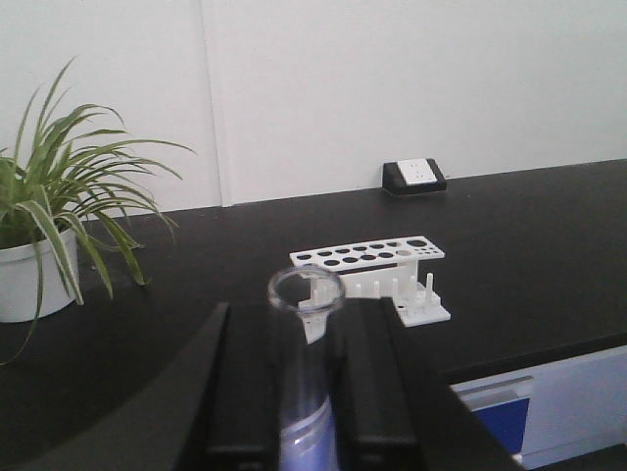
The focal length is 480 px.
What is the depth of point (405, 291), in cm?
73.4
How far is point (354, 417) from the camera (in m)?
0.08
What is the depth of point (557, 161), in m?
1.48
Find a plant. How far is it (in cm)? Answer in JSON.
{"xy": [71, 181], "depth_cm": 74.3}
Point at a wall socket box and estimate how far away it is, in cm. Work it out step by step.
Pixel: (416, 176)
Edges: (382, 180), (441, 173)
Apparent size = √((441 - 382)² + (180 - 173)²) = 59 px
Physical size ≈ 15.6 cm
Distance from the camera = focal length × physical size / apparent size = 480 × 15.6 / 59 = 126.9 cm
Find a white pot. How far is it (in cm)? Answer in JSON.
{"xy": [18, 260], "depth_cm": 69.6}
